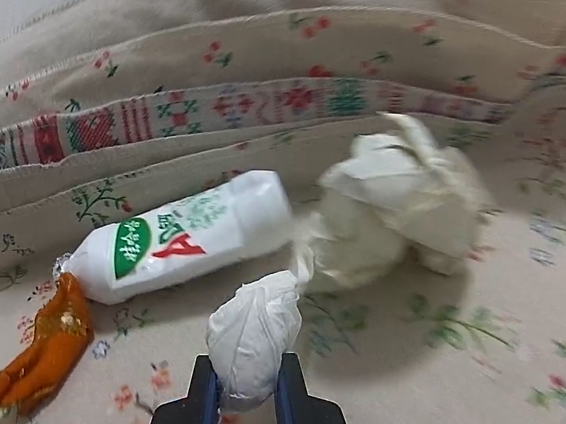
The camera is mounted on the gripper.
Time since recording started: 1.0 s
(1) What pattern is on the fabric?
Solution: Small flowers and leafy sprigs
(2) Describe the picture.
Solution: A dark gripper is at a crumpled white wad on floral fabric, with a white tube, another pale wad and an orange-brown item nearby.
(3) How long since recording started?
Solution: It has been 1.0 s since recording started.
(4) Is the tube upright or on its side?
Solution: The tube is lying on its side.
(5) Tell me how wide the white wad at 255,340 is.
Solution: The white wad at 255,340 measures 0.027 m across.
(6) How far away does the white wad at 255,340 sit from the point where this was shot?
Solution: The white wad at 255,340 has a depth from the camera of 0.118 m.
